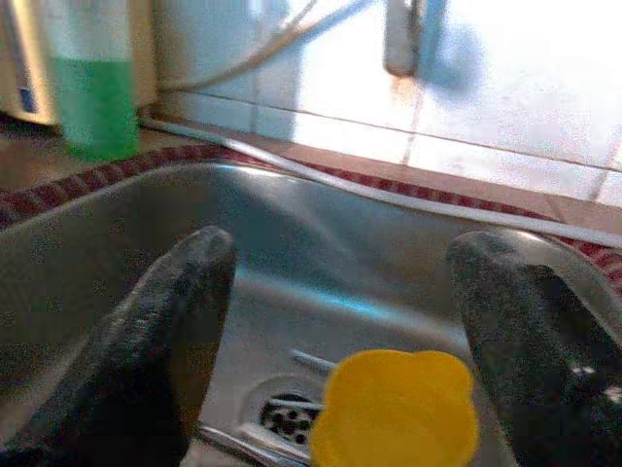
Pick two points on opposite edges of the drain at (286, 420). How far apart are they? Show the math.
Physical size ≈ 3.5 cm
Edge pixels: (280, 436), (297, 395)
Apparent size = sqrt((297 - 280)^2 + (436 - 395)^2) = 44 px
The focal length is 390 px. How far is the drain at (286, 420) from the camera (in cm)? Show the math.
Distance from the camera = focal length * physical size / apparent size = 390 * 3.5 / 44 = 31.0 cm
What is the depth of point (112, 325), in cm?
6.1
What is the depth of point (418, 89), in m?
0.40
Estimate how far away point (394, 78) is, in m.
0.41
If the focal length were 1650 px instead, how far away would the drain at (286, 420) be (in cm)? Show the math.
Distance from the camera = focal length * physical size / apparent size = 1650 * 3.5 / 44 = 131.2 cm
